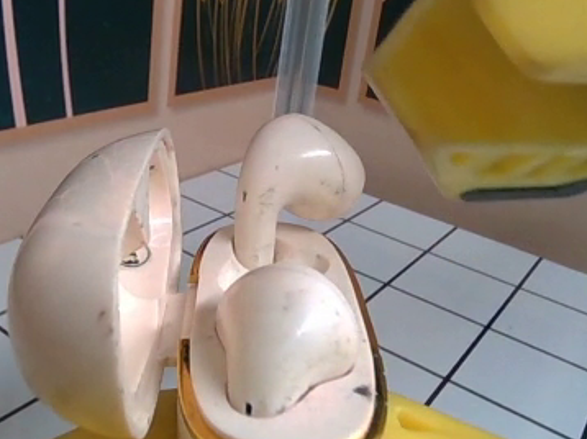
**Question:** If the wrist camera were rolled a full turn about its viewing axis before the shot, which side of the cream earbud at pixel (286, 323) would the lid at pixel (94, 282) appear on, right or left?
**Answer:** Left.

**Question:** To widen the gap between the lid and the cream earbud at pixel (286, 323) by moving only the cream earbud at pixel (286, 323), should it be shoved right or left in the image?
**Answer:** Right.

